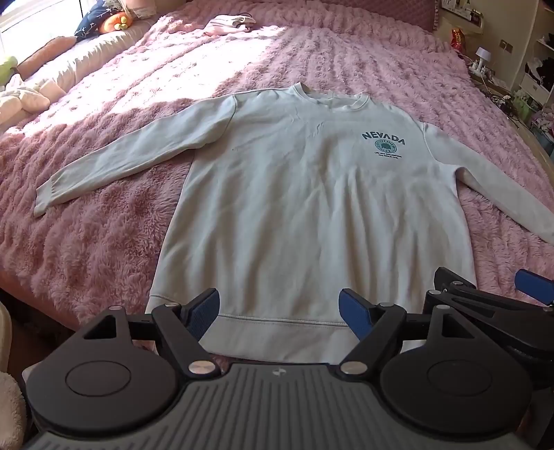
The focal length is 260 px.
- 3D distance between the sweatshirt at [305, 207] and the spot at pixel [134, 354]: 338 millimeters
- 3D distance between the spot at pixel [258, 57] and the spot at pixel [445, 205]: 796 millimeters
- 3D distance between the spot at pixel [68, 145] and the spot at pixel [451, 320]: 767 millimeters
